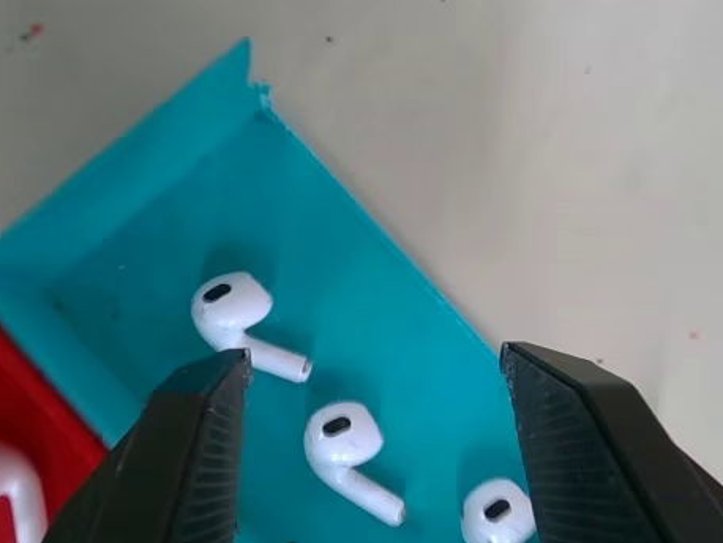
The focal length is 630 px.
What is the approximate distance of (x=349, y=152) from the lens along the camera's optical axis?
178 mm

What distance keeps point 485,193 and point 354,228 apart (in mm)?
43

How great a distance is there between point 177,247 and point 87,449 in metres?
0.055

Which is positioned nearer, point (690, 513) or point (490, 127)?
point (690, 513)

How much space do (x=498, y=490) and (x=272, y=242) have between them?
0.088 metres

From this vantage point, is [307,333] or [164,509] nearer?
[164,509]

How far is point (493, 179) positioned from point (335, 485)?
0.098m

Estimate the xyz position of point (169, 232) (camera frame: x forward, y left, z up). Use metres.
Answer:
(0.162, 0.050, 0.010)

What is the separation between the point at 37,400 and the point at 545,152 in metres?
0.154

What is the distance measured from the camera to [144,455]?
67 mm

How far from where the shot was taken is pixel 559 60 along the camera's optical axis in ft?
0.636

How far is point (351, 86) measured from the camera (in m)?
0.183

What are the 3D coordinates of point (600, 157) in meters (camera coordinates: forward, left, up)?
(0.192, -0.072, 0.034)

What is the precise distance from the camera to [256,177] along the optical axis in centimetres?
16.7

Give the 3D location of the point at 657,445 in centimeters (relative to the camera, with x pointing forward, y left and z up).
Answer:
(6.9, -3.3, -2.0)

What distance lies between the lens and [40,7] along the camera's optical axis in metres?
0.169

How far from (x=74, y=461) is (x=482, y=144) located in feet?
0.455

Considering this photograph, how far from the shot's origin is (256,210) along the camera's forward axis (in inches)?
6.55

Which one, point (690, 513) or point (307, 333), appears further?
point (307, 333)

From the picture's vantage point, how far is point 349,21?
0.185m

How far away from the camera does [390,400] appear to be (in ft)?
0.543
